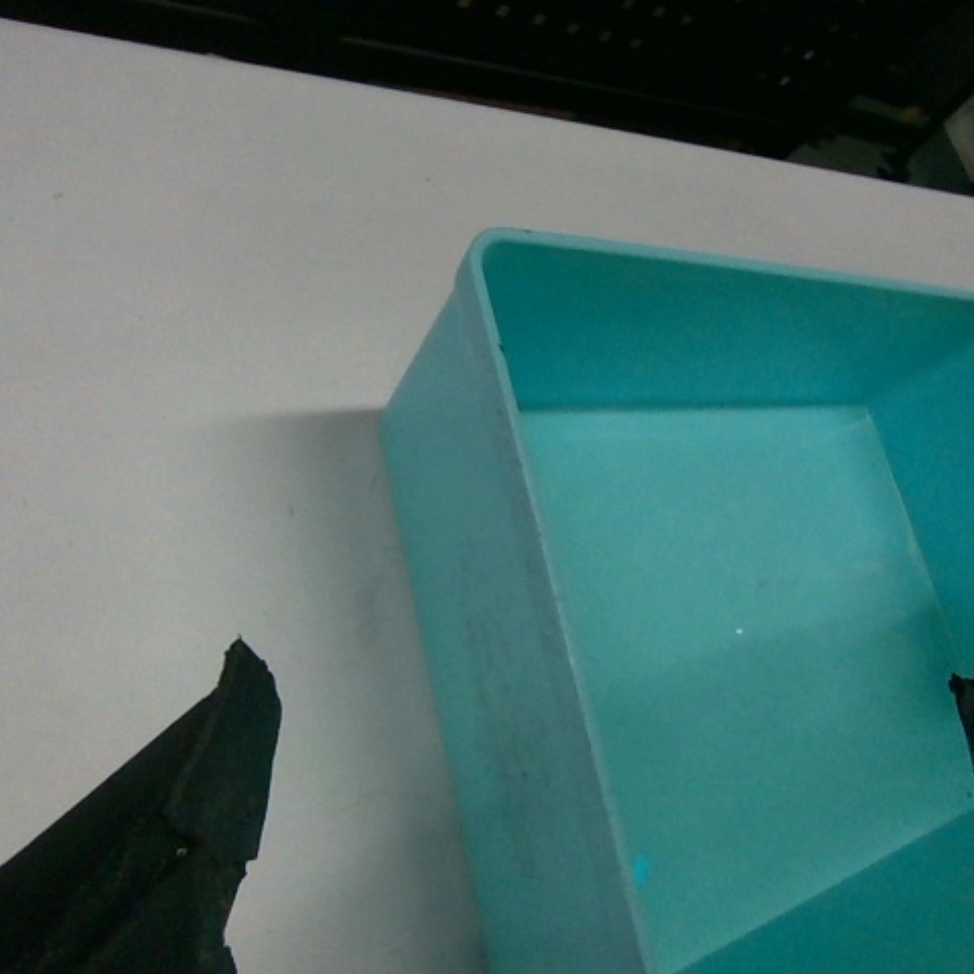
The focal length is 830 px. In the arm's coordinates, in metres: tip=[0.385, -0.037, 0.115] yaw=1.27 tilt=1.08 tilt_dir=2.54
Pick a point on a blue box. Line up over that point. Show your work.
Blue box: at (723, 502)
Where the gripper would land: (301, 831)
Error right in the image ~ 0.174 m
Error up in the image ~ 0.146 m
Image right, in the arm's axes = (cos(yaw), sin(yaw)) = (cos(1.27), sin(1.27)) = (0.296, 0.955)
Image up, in the arm's axes = (-sin(yaw), cos(yaw)) = (-0.955, 0.296)
Move = error right * image right + error up * image up = 0.174 * (0.296, 0.955) + 0.146 * (-0.955, 0.296) = (-0.088, 0.209) m
Target = tip + move = (0.385, -0.037) + (-0.088, 0.209) = (0.297, 0.172) m
Distance to move = sqrt((-0.088)**2 + 0.209**2) = 0.227 m
Lined up before the move (within 0.02 m)? 0.227 >= 0.02, so no
